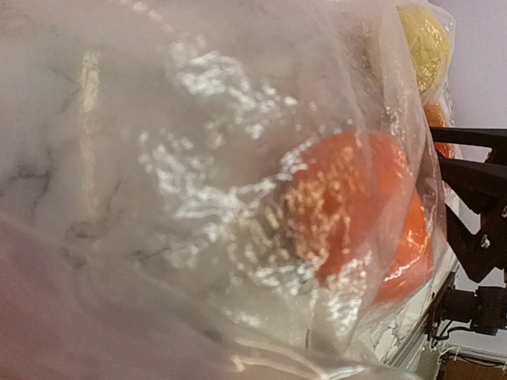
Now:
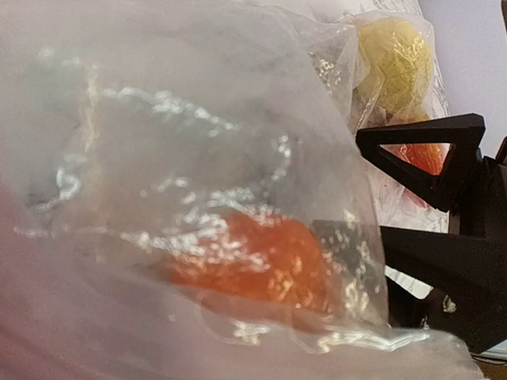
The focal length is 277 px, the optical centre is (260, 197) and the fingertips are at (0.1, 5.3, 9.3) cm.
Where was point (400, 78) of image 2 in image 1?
[424, 66]
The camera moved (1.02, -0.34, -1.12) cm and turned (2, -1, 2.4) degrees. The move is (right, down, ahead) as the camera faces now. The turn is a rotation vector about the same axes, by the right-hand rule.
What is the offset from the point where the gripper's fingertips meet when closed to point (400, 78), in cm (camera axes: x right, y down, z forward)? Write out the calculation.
In image 1: (424, 66)
Lens distortion: too large to triangulate
Estimated depth ≈ 17.8 cm
Right of the camera ≈ 10.6 cm
Down from the camera ≈ -9.1 cm
Offset = (right, down, depth) − fingertips = (10.6, -9.1, 17.8) − (0.1, 5.3, 9.3) = (10.5, -14.4, 8.5) cm
Between the fingers? no
